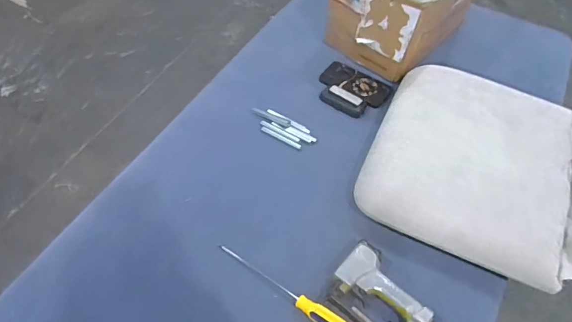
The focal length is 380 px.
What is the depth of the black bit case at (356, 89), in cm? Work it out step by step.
Opposite edges: (320, 75), (382, 105)
True span ≈ 16.6 cm
Span in the image = sqrt((382 - 320)^2 + (105 - 75)^2) = 69 px
Distance = focal length * true span / span in the image = 380 * 16.6 / 69 = 91.4 cm
